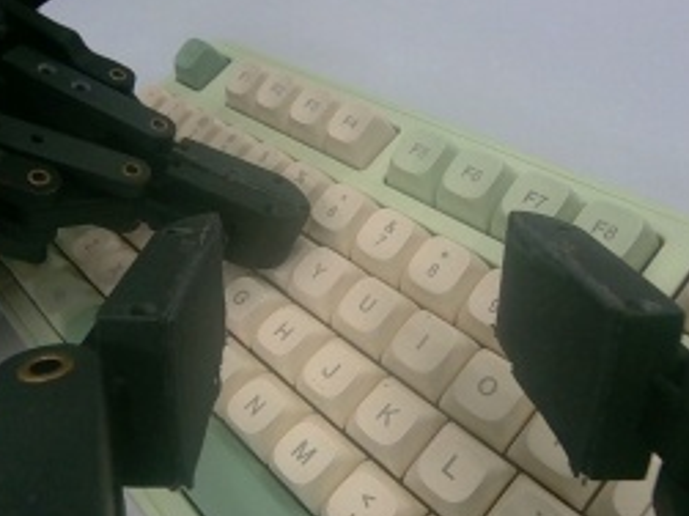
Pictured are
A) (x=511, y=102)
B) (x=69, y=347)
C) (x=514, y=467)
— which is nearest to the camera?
(x=69, y=347)

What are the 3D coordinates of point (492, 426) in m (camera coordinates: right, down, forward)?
(0.032, 0.037, 0.130)

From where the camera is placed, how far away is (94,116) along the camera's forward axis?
16.3 cm

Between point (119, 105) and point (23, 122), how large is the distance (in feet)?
0.086

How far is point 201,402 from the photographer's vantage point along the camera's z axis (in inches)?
3.45

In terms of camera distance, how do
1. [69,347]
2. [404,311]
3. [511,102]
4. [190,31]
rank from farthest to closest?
[190,31] > [511,102] > [404,311] > [69,347]

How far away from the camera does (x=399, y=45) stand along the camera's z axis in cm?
27.4

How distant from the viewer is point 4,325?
0.769ft

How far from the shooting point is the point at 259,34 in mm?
313

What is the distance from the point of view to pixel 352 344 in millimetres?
156

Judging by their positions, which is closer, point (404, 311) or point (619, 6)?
point (404, 311)

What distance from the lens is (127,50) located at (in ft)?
1.129

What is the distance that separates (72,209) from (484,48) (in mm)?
184

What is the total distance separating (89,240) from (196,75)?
8.4 centimetres

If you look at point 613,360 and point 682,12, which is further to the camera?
point 682,12

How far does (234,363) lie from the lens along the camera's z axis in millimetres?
158

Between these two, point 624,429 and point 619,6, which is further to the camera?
point 619,6

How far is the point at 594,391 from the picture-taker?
7.7cm

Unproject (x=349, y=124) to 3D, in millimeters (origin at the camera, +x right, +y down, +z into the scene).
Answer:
(2, -42, 190)

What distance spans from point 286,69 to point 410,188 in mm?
78

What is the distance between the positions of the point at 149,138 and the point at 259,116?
60mm

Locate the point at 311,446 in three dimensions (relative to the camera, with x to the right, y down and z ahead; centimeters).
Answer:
(-0.8, 4.4, 13.8)

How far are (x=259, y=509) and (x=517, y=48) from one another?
0.677 feet
